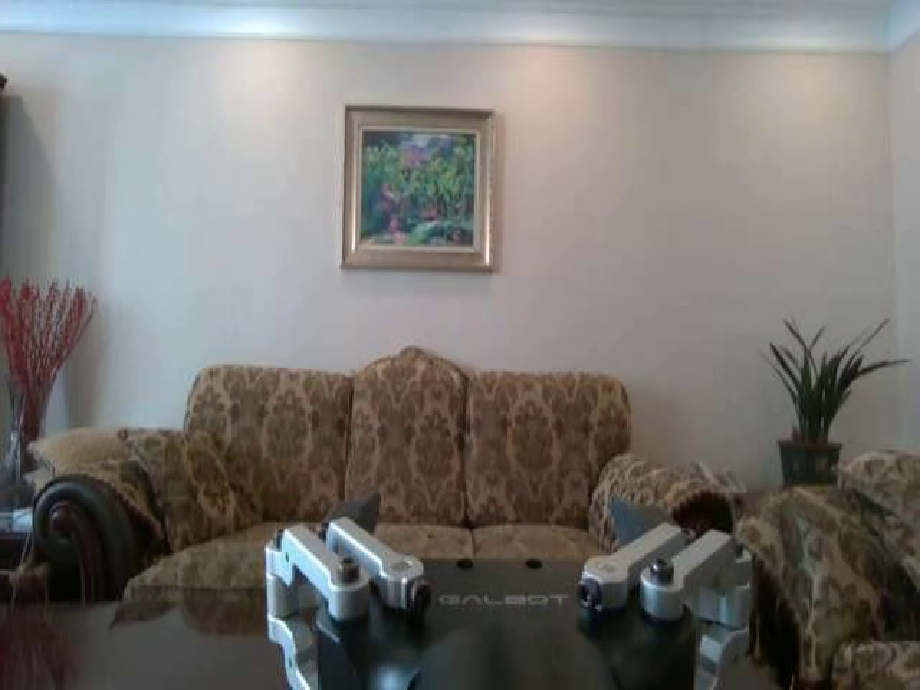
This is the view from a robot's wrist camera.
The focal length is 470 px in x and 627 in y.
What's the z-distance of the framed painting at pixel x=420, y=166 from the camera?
2456 mm

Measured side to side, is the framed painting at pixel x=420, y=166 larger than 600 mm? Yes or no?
yes

